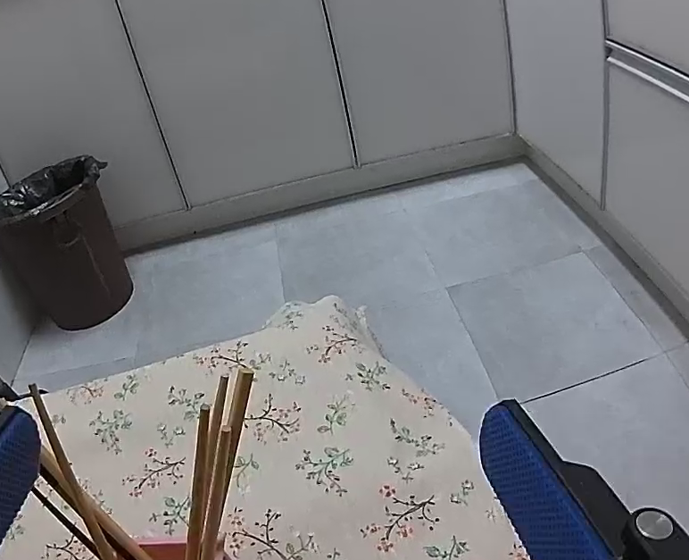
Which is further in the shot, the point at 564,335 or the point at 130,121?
the point at 130,121

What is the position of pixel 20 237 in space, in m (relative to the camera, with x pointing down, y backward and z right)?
(-0.079, -0.920, -0.617)

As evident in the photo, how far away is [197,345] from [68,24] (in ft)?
2.310

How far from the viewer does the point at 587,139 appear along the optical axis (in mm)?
941

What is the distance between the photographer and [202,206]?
1.240 m

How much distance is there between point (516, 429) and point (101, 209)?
1.079m

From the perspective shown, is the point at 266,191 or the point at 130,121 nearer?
the point at 130,121

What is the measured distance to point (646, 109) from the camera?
728 mm

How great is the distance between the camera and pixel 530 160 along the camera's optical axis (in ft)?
4.314

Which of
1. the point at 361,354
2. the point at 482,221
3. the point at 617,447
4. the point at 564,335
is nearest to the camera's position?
the point at 361,354

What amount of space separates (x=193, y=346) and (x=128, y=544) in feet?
2.356

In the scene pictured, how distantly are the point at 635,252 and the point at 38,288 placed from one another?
1161mm

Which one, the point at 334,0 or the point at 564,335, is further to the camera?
the point at 334,0

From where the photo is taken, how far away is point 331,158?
4.040 ft

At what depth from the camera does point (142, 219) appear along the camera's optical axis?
1.227 meters

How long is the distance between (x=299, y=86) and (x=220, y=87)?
166 millimetres

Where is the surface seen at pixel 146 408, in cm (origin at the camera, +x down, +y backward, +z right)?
(12.7, -49.9, -18.8)

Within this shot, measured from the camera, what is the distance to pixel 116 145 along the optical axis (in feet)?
3.629

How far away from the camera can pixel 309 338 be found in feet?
1.808

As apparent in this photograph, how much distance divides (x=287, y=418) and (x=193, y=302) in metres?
0.675

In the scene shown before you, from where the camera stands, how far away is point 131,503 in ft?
1.376

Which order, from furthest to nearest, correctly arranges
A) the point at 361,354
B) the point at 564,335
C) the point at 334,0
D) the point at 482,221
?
the point at 482,221, the point at 334,0, the point at 564,335, the point at 361,354

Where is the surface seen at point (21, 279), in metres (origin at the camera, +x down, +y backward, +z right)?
(0.003, -1.076, -0.715)
